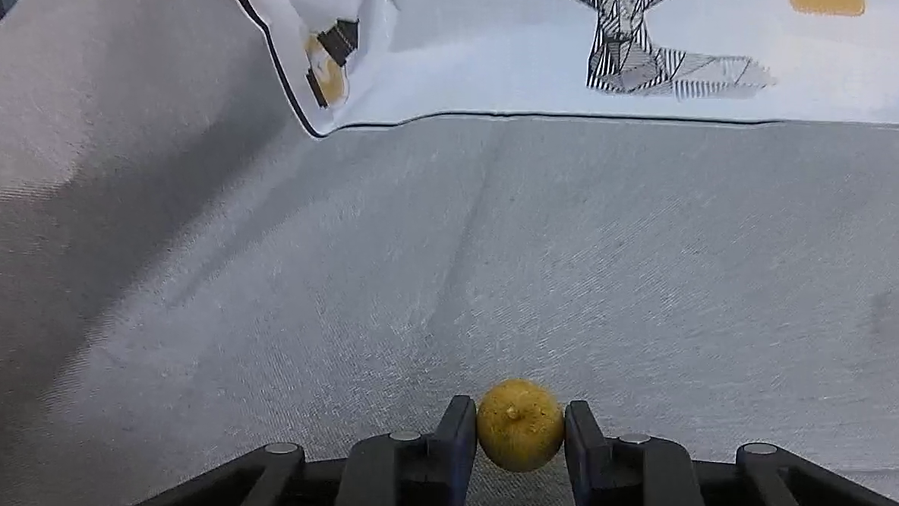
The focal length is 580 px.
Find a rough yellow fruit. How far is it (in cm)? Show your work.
Location: (520, 422)
Edges: (520, 379), (520, 471)
Apparent span = 471 - 379 = 92 px
Physical span ≈ 2.3 cm
Depth = focal length × physical span / apparent span = 580 × 2.3 / 92 = 14.5 cm
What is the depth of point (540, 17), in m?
0.392
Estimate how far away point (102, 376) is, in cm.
22.5
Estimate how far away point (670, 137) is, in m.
0.302
